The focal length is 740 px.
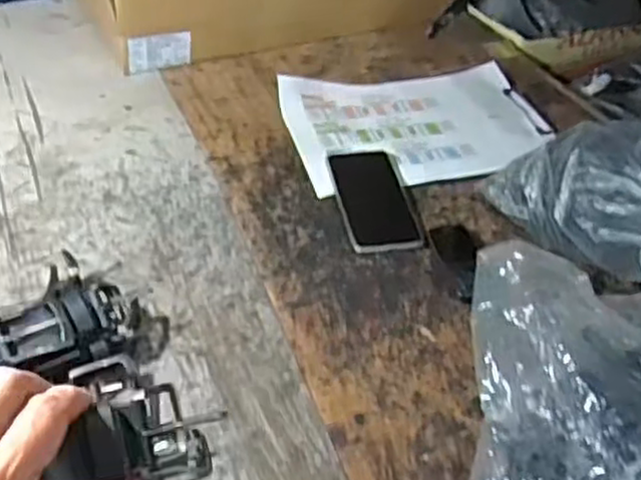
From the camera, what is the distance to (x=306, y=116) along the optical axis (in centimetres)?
96.1

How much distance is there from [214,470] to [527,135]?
1.997 ft

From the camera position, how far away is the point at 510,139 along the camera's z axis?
95.3 centimetres

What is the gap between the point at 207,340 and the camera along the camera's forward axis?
67.9cm

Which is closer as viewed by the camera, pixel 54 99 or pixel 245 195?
pixel 245 195

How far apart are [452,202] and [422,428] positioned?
0.324m

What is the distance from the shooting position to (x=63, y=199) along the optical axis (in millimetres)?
822

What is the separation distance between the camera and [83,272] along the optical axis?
0.741 metres

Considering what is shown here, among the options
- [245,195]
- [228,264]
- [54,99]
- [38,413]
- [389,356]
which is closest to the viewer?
[38,413]

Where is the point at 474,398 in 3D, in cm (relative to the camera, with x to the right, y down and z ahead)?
(13.5, 13.8, 63.8)

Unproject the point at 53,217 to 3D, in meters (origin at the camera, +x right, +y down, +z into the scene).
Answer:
(-0.283, -0.023, 0.799)

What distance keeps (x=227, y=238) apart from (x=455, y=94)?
0.425 m

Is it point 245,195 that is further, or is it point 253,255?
point 245,195

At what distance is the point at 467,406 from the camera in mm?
633

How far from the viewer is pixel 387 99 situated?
39.98 inches

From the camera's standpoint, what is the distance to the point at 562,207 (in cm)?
73.4

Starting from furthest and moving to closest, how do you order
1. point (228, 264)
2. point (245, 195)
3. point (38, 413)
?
point (245, 195), point (228, 264), point (38, 413)

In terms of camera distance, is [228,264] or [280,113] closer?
[228,264]

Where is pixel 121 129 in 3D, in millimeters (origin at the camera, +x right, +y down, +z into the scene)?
(-246, -136, 934)

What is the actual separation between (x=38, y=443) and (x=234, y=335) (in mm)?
352

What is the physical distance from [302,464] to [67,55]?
2.359 ft

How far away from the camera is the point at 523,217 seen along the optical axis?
31.71 inches

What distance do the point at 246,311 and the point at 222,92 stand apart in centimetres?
41.2
